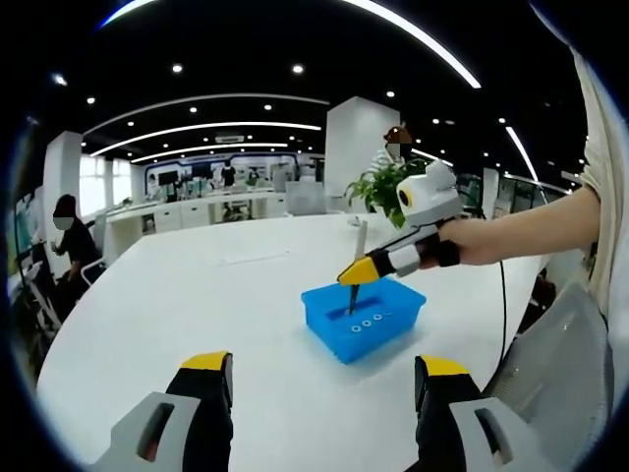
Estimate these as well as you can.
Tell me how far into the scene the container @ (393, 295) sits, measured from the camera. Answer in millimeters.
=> 365 mm.
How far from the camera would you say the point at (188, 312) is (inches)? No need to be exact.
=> 12 in.
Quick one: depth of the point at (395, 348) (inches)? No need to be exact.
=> 11 in.
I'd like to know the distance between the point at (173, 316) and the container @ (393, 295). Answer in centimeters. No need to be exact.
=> 42 cm.
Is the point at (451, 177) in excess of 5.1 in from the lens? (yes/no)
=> Yes.
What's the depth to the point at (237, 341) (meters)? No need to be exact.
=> 0.27 m.
